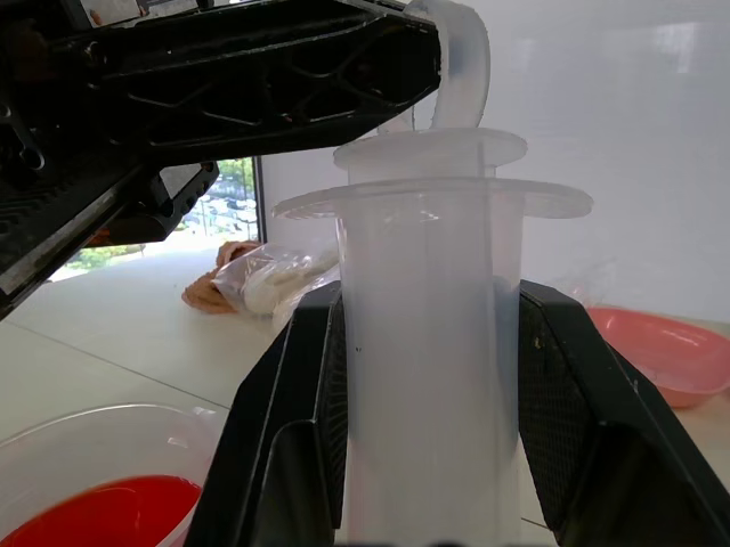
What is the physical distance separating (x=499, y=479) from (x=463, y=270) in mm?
42

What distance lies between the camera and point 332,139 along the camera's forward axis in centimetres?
9.0

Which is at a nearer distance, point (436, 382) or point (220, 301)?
point (436, 382)

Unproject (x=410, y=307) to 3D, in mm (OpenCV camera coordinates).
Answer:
(9, 6, 80)

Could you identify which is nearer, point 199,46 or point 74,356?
point 199,46

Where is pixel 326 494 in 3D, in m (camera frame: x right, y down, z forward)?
(-0.005, 0.034, 0.068)

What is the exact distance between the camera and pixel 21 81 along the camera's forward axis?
0.09 meters

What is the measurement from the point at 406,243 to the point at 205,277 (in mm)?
559

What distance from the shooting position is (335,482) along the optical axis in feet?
0.24

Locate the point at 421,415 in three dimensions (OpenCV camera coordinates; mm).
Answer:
(11, 26, 82)

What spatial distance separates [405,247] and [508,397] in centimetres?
3.4

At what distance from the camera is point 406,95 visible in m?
0.09

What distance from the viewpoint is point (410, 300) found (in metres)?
0.08

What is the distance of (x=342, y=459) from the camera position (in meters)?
0.08

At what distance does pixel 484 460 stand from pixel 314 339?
0.04 meters

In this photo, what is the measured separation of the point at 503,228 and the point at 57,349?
567 millimetres

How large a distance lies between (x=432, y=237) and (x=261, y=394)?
3.8cm

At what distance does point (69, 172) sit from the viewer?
3.56 inches

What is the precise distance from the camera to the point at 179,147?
0.307 feet

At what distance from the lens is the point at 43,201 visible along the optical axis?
0.275ft
